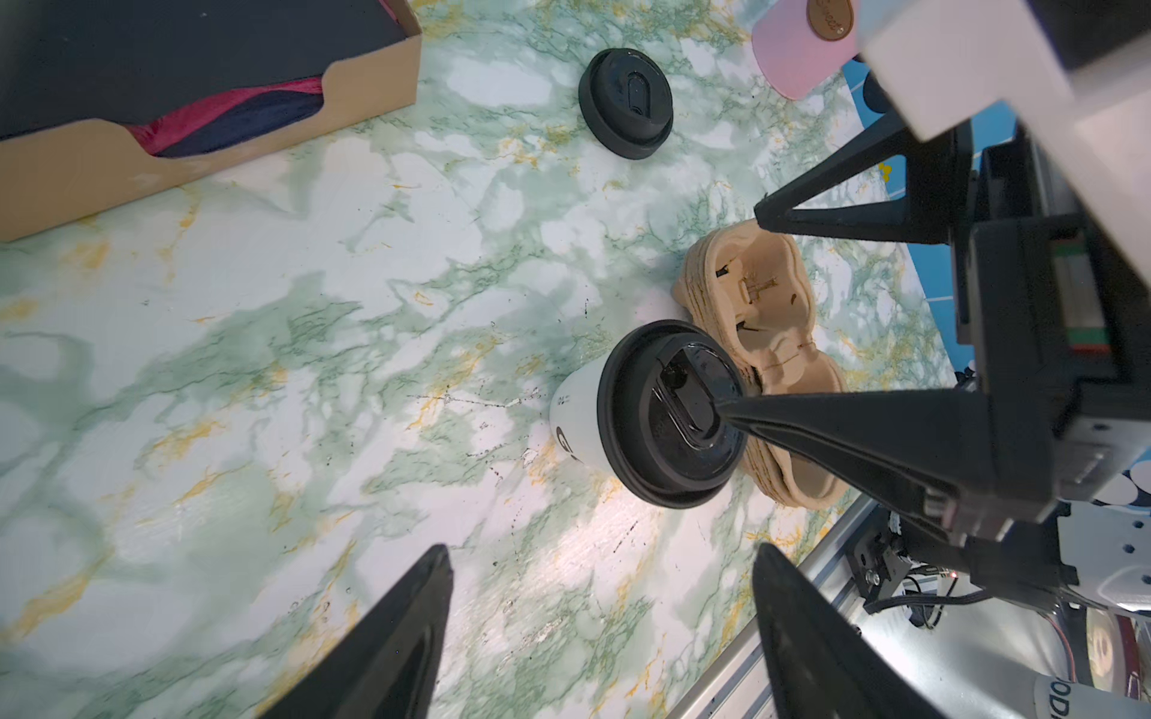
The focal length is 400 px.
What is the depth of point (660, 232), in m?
0.371
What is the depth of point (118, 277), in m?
0.195
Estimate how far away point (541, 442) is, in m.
0.283
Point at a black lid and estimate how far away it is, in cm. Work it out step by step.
Position in the image: (625, 91)
Endpoints: (594, 134), (659, 69)
Apparent size = √((659 − 594)² + (134 − 69)²) = 92 px
True size ≈ 8.4 cm
Distance from the camera = focal length × true size ÷ apparent size = 400 × 8.4 ÷ 92 = 36.5 cm
